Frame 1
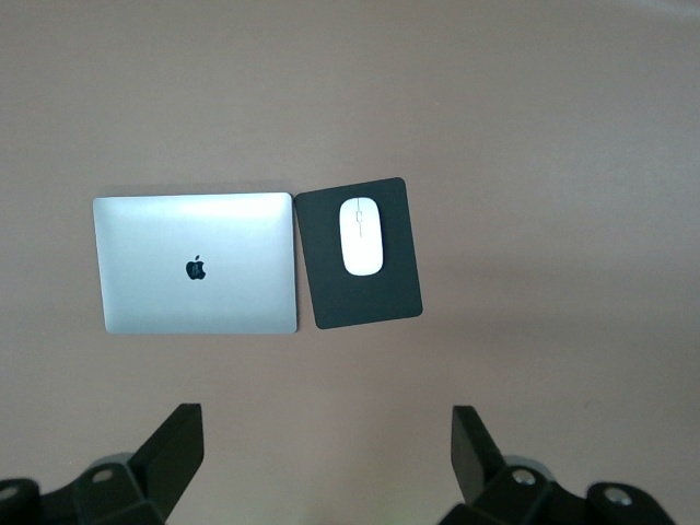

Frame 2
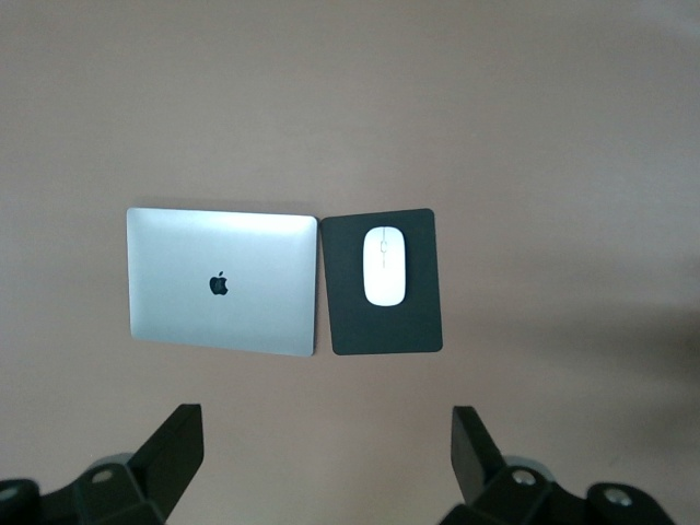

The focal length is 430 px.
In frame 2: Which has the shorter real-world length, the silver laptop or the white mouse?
white mouse
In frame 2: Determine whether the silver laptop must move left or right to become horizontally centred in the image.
right
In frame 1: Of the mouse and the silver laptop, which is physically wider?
silver laptop
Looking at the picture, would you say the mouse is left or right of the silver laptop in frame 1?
right
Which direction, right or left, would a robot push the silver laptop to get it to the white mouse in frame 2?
right
